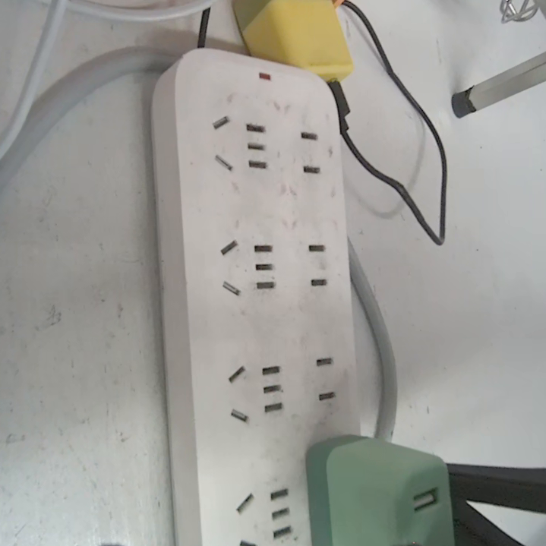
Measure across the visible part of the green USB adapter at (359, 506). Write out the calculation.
True size ≈ 5.2 cm
Opposite edges: (309, 512), (450, 497)
Size in pixels = sqrt((450 - 309)^2 + (512 - 497)^2) = 142 px
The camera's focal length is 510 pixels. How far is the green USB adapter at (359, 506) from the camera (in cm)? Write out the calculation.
Depth = focal length * true size / size in pixels = 510 * 5.2 / 142 = 18.7 cm
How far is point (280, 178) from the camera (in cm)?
21.2
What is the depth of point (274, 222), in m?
0.208
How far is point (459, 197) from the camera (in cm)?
38.9
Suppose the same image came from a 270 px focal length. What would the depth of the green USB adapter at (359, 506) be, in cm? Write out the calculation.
Depth = focal length * true size / size in pixels = 270 * 5.2 / 142 = 9.9 cm
